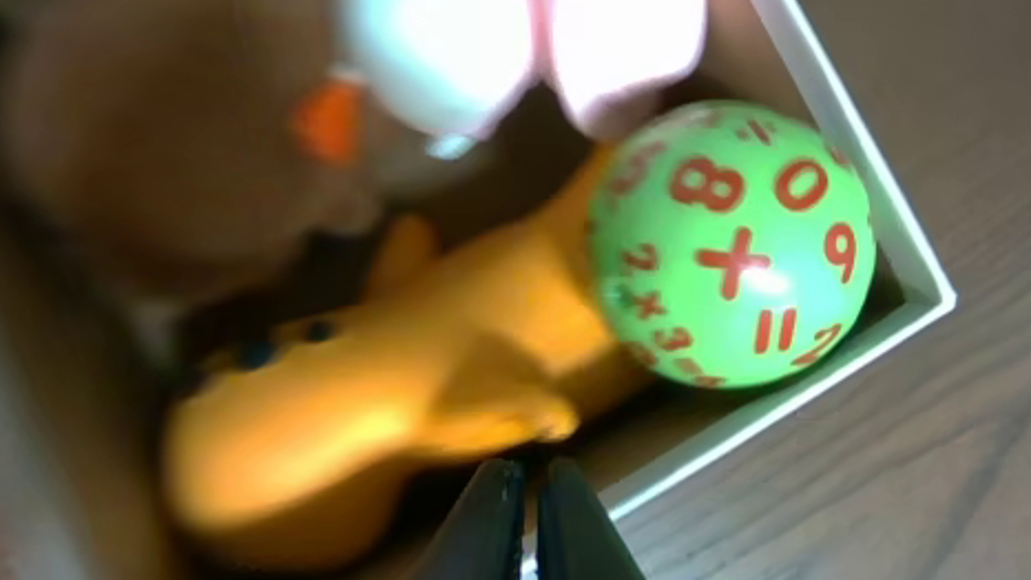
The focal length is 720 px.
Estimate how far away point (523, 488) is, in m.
0.091
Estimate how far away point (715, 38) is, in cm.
18.2
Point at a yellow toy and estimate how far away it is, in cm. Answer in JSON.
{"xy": [452, 373], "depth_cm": 16.7}
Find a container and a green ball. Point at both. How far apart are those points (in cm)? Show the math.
Container: pixel (43, 386), depth ~ 15.1 cm
Green ball: pixel (731, 242), depth ~ 13.8 cm
Offset across the image ~ 14.5 cm
Depth offset = 15.1 - 13.8 = 1.3 cm
Total distance = sqrt(offset across the image**2 + depth offset**2) = sqrt(14.5**2 + 1.3**2) = 14.6 cm
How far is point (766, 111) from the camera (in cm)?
15.3
